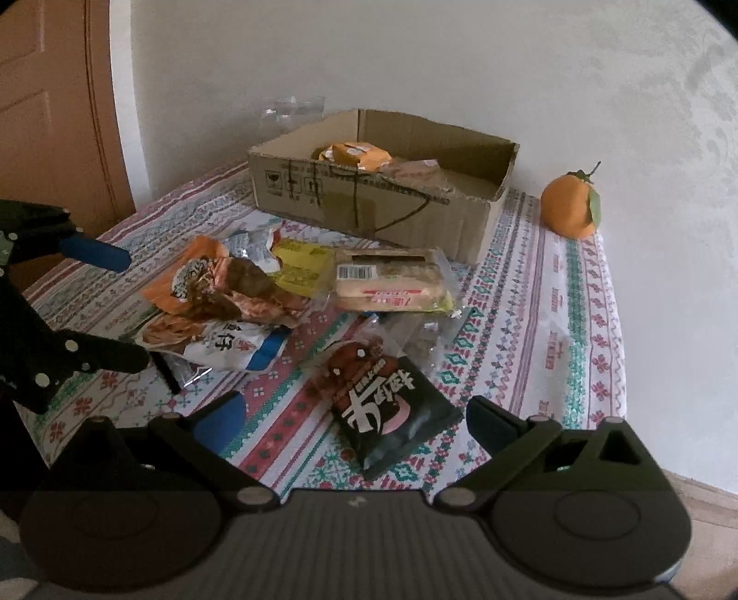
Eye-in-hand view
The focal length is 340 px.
**Question:** Guess how far the surface at (146, 225) is from the lens. Measure in inches. Digits only.
**Answer:** 13.7

**Question:** Please compute the straight-line distance between the surface at (143, 155) and the surface at (411, 56). Measure in inches. Digits only.
**Answer:** 33.3

**Question:** Say whether the surface at (529, 302) sits closer to the lens than the surface at (502, 524) does. True or false?
**Answer:** False

**Question:** Range to the surface at (143, 155)? Measure in inches. Digits only.
**Answer:** 31.9

**Question:** What depth would a depth sensor at the camera report for the surface at (547, 199)? Measure in inches. Digits only.
**Answer:** 14.7

**Question:** Report the point-to-point distance between the surface at (146, 225) and the surface at (608, 191). Measure in inches. Digits only.
**Answer:** 24.5

**Question:** Tell me how far into the scene the surface at (411, 56) sits, measured from the camera. Measure in inches. Digits only.
**Answer:** 15.5

